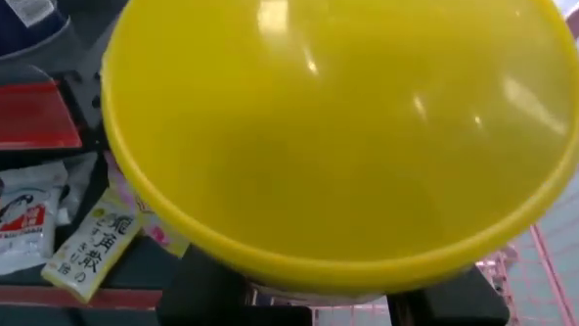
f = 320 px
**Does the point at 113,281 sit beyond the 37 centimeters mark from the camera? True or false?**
true

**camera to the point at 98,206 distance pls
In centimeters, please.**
Roughly 62.8 centimeters from the viewpoint.

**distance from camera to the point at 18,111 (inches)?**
Approximately 7.8 inches.

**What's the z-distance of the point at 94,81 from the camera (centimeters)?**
Roughly 19.9 centimeters from the viewpoint.

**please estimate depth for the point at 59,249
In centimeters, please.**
That's 57.3 centimeters.

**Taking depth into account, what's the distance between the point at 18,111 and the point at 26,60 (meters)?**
It's about 0.032 meters.

